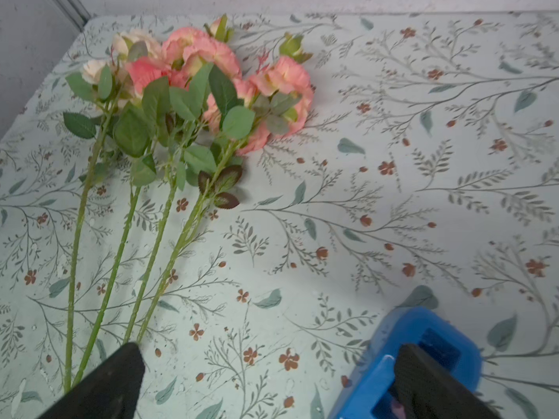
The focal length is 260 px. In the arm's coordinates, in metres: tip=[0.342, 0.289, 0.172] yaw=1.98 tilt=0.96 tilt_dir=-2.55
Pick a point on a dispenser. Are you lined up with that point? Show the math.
Dispenser: at (365, 395)
Spot straight below the gripper: (316, 357)
Error right in the picture ≈ 0.036 m
Error up in the picture ≈ -0.022 m
Picture right, in the arm's axes = (cos(yaw), sin(yaw)) = (cos(1.98), sin(1.98)) = (-0.398, 0.917)
Picture up, in the arm's axes = (-sin(yaw), cos(yaw)) = (-0.917, -0.398)
Move = error right × picture right + error up × picture up = 0.036 × (-0.398, 0.917) + (-0.022) × (-0.917, -0.398) = (0.006, 0.042) m
Target = tip + move = (0.342, 0.289) + (0.006, 0.042) = (0.348, 0.331) m
Distance to move = √(0.006² + 0.042²) = 0.042 m
Lined up (within 0.02 m)? 0.042 ≥ 0.02, so no
